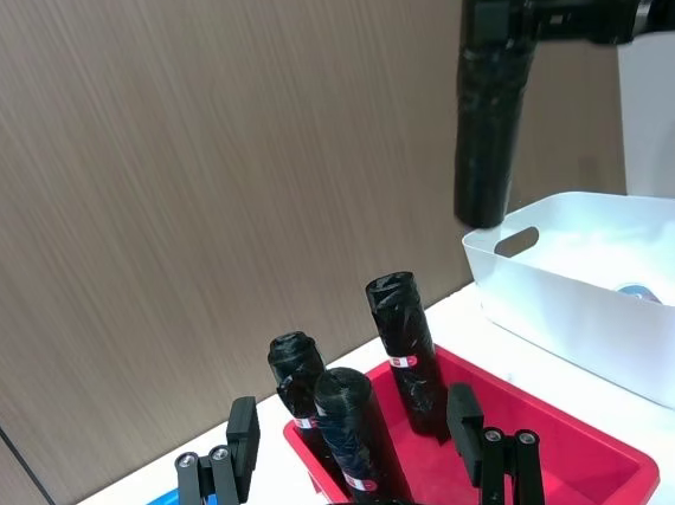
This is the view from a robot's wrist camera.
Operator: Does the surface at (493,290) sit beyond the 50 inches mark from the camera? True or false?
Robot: False.
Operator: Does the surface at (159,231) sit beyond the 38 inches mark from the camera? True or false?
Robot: False.
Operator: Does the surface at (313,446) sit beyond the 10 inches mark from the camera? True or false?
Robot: True.
